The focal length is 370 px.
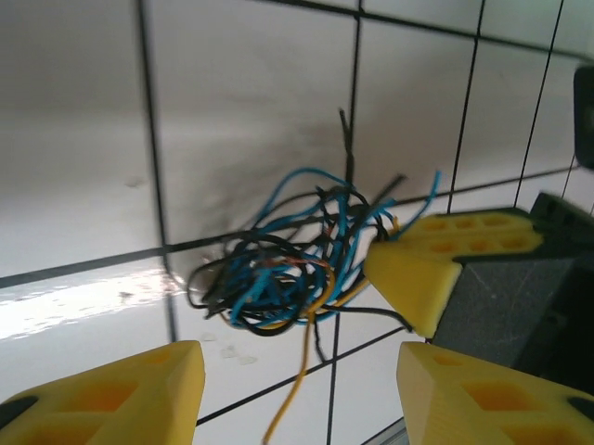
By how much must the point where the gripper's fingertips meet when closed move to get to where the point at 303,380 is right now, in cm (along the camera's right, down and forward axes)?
(0.4, 6.3, 13.5)

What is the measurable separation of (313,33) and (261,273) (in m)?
0.108

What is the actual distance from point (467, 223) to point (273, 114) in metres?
0.097

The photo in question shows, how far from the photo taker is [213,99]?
14.7 cm

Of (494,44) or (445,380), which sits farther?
(494,44)

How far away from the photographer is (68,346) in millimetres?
143

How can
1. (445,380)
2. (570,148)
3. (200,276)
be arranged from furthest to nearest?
(570,148) > (200,276) > (445,380)

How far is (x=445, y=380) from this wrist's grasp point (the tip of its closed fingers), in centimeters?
3.6

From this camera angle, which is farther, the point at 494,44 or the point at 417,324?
the point at 494,44

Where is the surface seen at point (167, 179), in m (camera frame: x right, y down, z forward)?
(-0.051, -0.018, 0.146)

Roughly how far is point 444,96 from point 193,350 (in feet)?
0.691

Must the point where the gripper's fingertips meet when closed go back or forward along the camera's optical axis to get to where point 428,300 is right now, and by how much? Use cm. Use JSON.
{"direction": "forward", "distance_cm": 3.9}

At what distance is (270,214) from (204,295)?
4.8 cm

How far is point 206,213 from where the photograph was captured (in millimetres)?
159

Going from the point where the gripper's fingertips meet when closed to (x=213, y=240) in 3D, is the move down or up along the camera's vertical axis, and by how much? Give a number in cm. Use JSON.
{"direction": "up", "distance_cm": 2.7}

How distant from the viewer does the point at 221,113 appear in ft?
0.492

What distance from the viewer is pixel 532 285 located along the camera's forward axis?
12.3 cm

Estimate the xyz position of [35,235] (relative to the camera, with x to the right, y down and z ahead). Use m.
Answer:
(-0.090, 0.004, 0.126)

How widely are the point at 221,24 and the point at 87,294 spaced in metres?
0.116

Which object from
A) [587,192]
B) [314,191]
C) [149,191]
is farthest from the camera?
[587,192]

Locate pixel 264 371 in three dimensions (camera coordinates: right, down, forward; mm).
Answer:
(-18, 83, 206)

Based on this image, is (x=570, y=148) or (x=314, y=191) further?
(x=570, y=148)

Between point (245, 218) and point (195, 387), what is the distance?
0.092 m

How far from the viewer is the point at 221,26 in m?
0.140

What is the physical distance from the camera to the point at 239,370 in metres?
0.196

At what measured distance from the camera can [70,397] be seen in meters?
0.066

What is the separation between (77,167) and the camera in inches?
5.00
